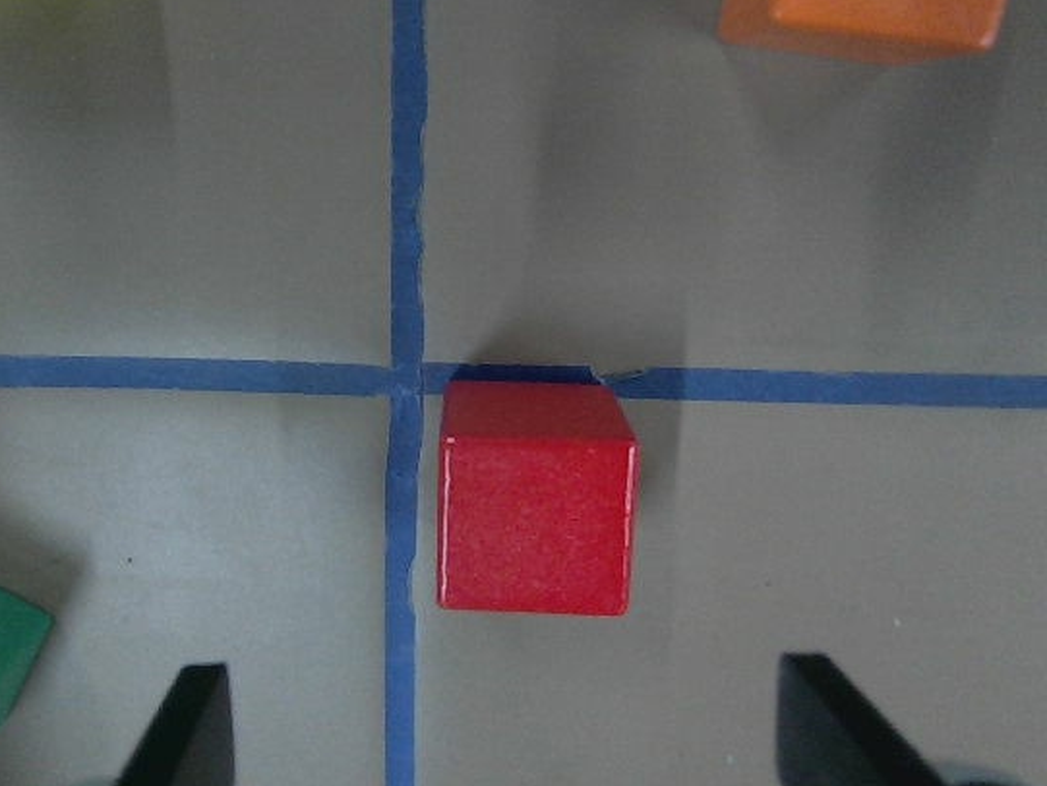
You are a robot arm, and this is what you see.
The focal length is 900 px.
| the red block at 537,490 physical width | 48 mm |
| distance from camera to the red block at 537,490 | 222 mm |
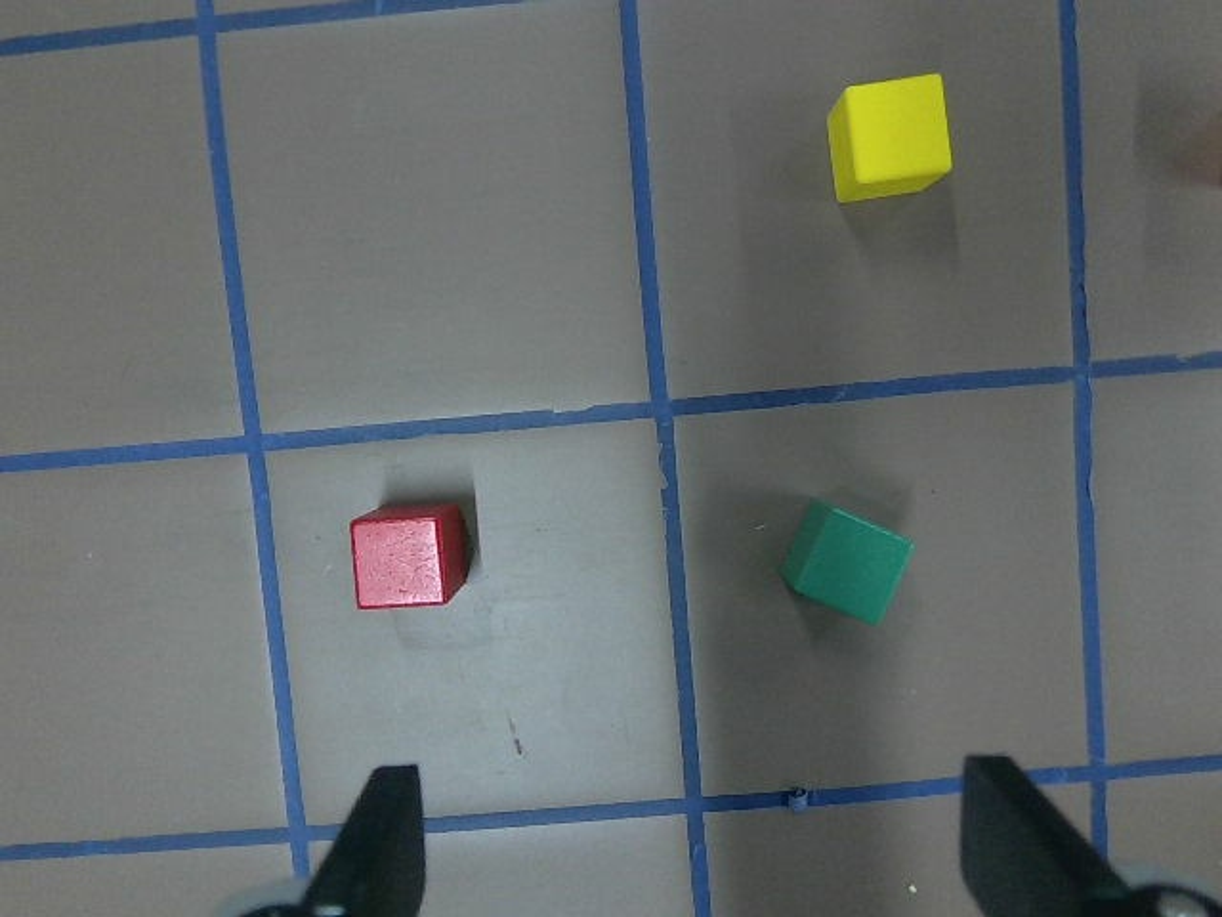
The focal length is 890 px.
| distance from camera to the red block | 468 mm |
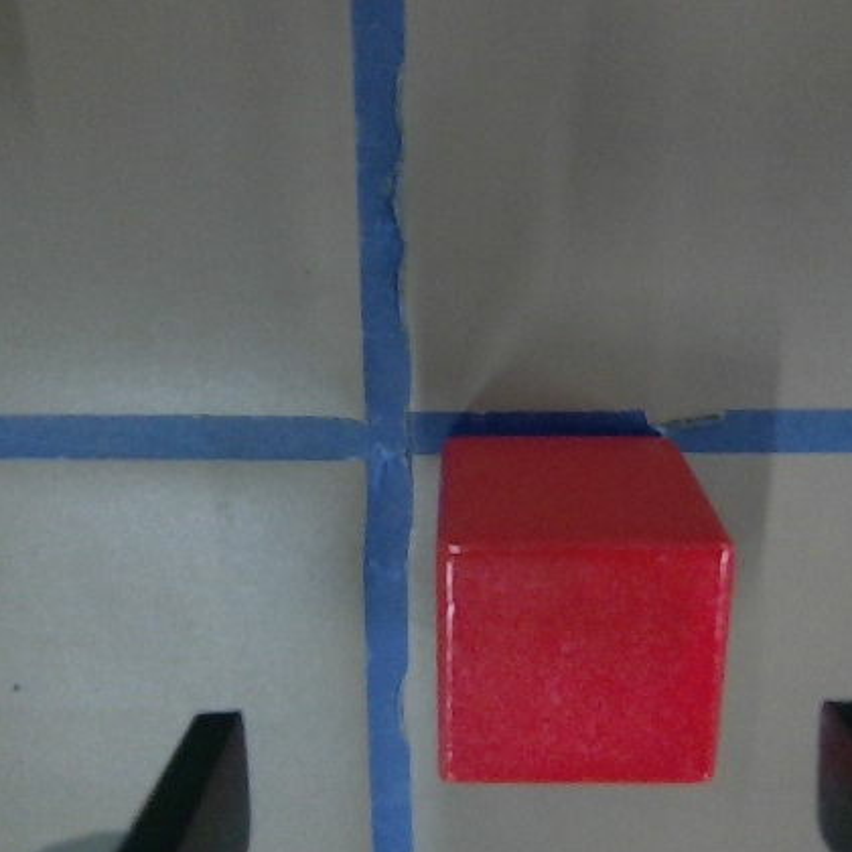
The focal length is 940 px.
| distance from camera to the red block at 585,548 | 155 mm |
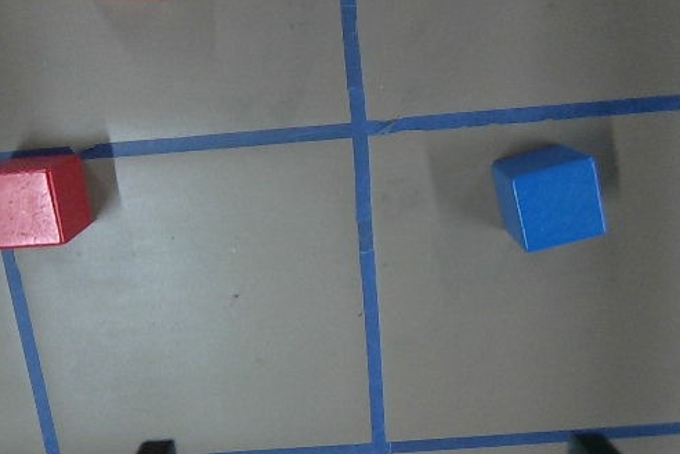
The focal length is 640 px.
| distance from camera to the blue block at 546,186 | 375 mm |
